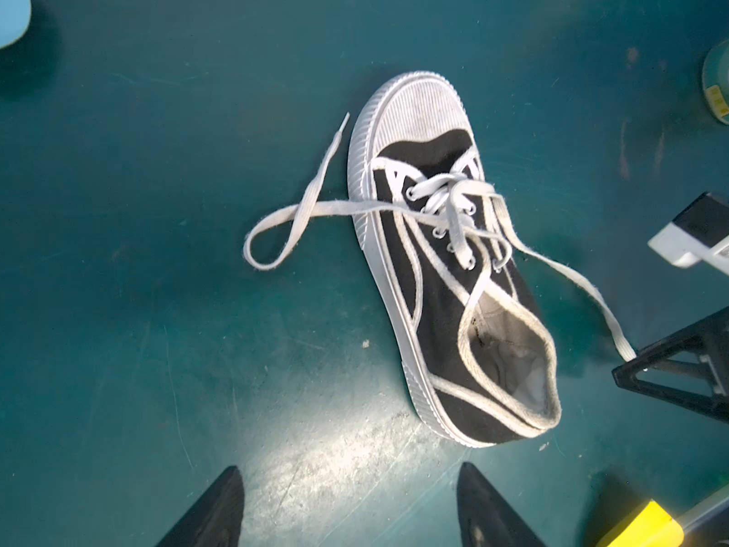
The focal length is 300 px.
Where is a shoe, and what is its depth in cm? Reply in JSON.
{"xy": [438, 238], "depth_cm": 19.0}
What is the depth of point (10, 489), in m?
0.179
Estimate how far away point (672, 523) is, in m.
0.276
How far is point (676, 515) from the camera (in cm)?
31.0
